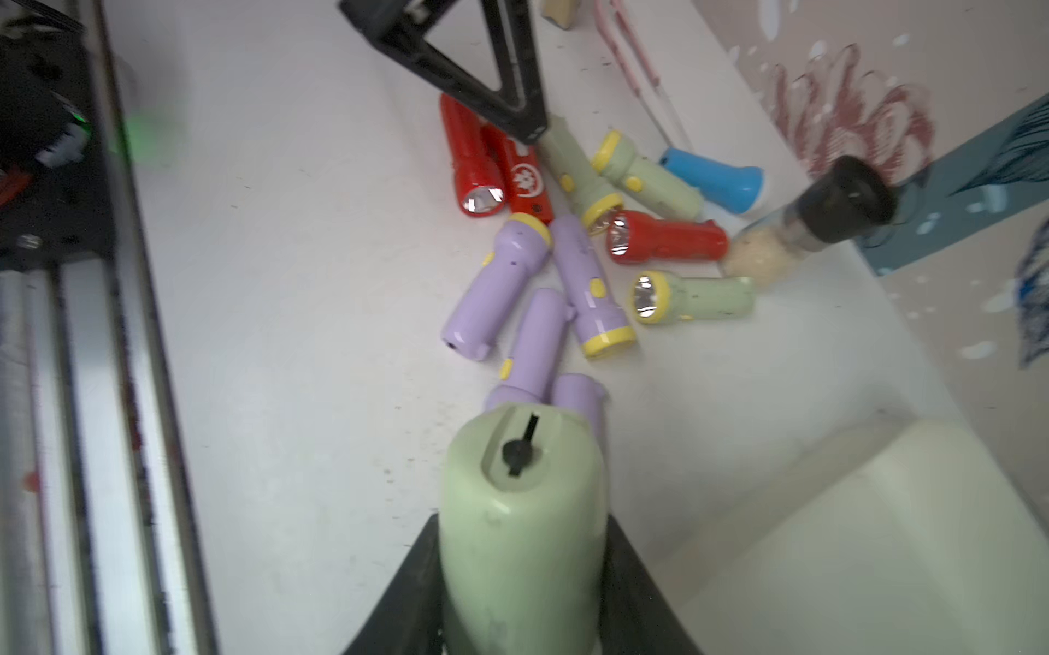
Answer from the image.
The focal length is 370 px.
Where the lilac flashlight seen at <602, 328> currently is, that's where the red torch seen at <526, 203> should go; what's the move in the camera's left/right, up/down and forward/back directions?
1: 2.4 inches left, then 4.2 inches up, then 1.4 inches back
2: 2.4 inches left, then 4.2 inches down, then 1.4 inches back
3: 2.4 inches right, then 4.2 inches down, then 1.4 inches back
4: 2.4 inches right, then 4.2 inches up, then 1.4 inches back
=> 3
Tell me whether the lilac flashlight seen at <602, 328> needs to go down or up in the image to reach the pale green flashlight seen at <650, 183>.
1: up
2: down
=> 1
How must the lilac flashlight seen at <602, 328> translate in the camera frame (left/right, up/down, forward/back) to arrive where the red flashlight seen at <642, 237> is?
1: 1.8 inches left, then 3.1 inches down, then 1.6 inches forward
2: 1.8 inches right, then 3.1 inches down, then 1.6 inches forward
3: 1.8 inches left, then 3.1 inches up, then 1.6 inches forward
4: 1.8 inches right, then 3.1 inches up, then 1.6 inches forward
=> 4
